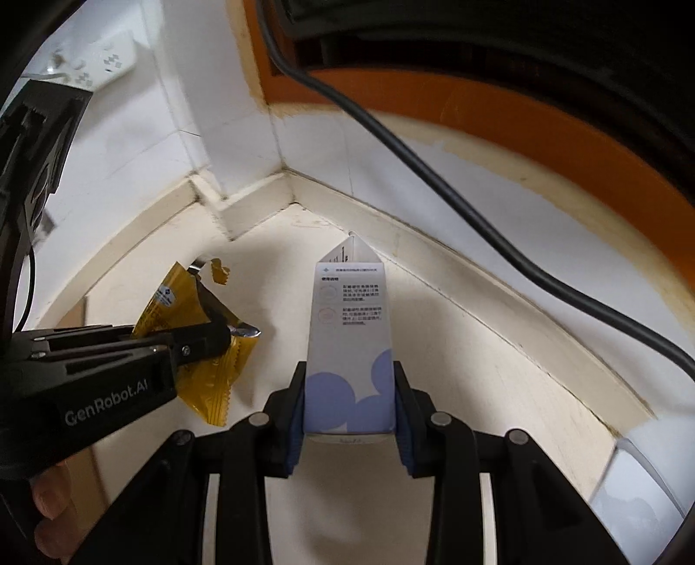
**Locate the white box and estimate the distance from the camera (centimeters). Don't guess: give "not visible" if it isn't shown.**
(350, 348), 10.8 centimeters

